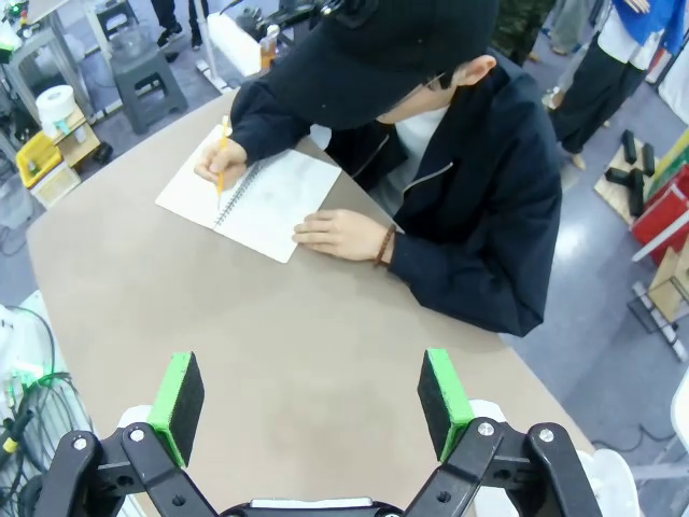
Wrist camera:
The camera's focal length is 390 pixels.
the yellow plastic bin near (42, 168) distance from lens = 1347 mm.
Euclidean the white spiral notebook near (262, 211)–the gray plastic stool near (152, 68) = 1549 mm.
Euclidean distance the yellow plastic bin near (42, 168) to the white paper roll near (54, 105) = 298 mm.
